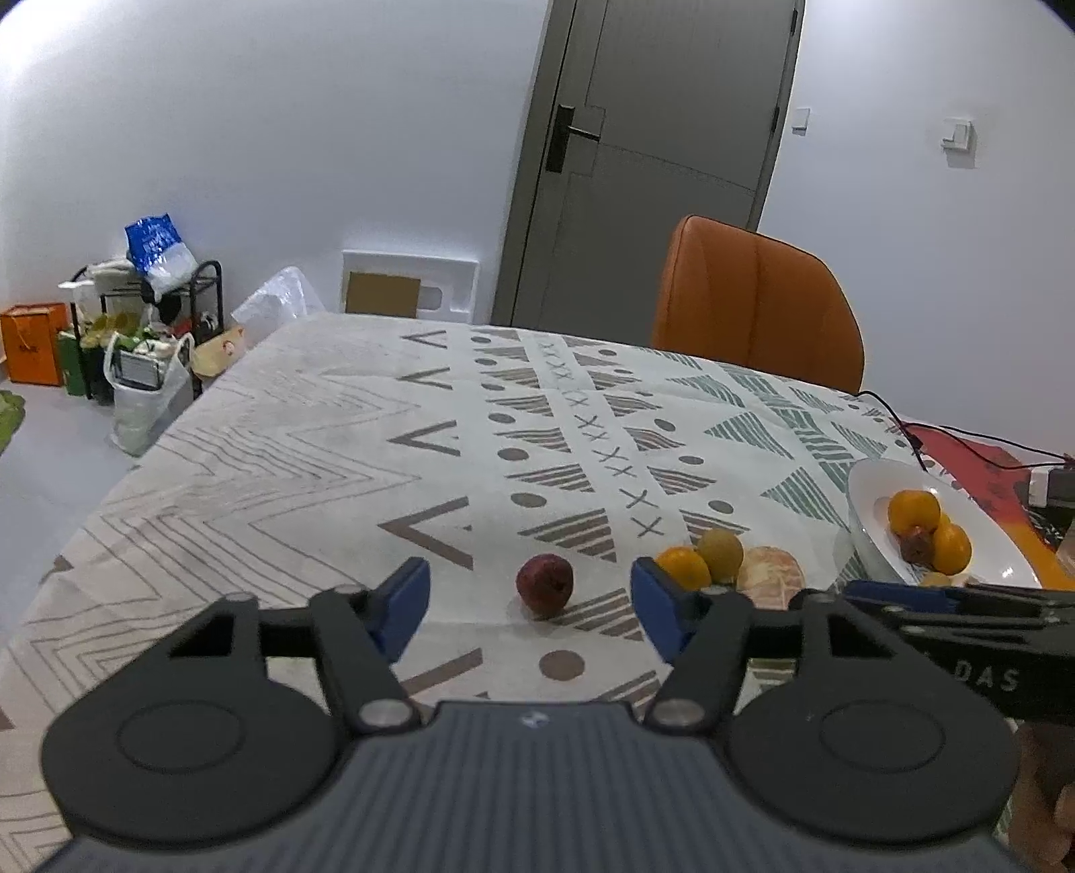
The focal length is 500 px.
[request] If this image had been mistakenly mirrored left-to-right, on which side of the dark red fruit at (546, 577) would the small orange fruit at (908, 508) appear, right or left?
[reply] left
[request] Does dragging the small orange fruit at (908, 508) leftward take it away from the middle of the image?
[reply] no
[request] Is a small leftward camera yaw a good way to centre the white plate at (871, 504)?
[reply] no
